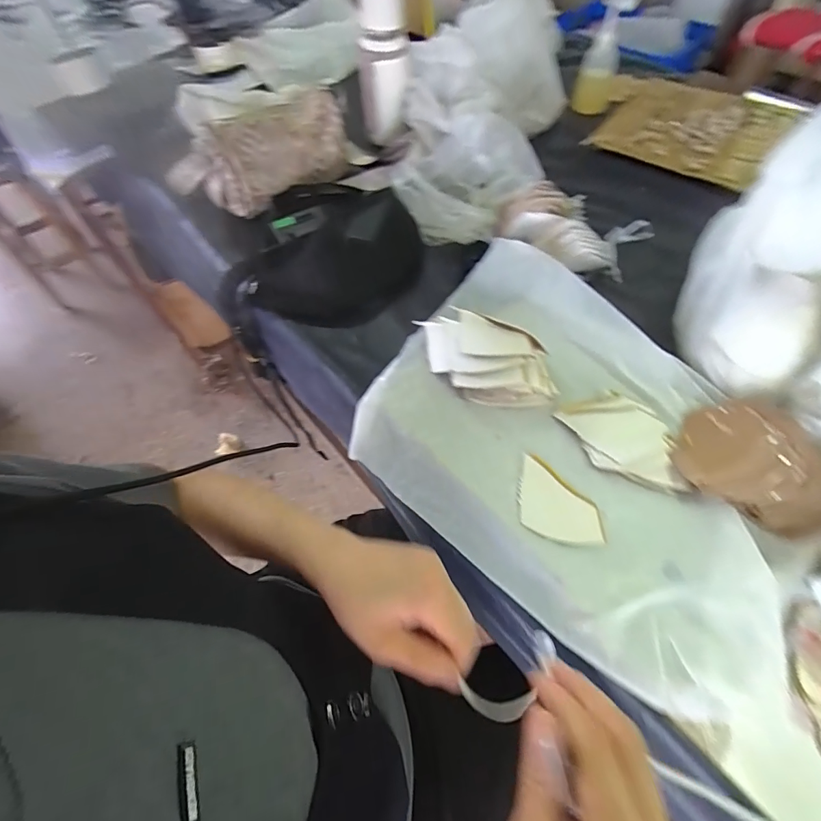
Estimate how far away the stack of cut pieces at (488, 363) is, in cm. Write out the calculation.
Opposite edges: (425, 344), (554, 382)
Actual span ≈ 15.4 cm
Span in pixels = √((554 − 425)² + (382 − 344)²) = 134 px
Focal length ≈ 420 px
Distance = focal length × actual span / span in pixels = 420 × 15.4 / 134 = 48.3 cm
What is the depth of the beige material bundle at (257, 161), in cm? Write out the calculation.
Opposite edges: (168, 183), (341, 112)
Actual span ≈ 30.3 cm
Span in pixels = √((341 − 168)² + (183 − 112)²) = 187 px
Distance = focal length × actual span / span in pixels = 420 × 30.3 / 187 = 68.1 cm
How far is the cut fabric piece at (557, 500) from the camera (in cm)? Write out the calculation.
Opposite edges: (520, 475), (603, 544)
Actual span ≈ 10.6 cm
Span in pixels = √((603 − 520)² + (544 − 475)²) = 108 px
Distance = focal length × actual span / span in pixels = 420 × 10.6 / 108 = 41.2 cm
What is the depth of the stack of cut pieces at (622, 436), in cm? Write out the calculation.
Opposite edges: (608, 393), (688, 493)
Actual span ≈ 13.2 cm
Span in pixels = √((688 − 608)² + (493 − 393)²) = 128 px
Distance = focal length × actual span / span in pixels = 420 × 13.2 / 128 = 43.3 cm
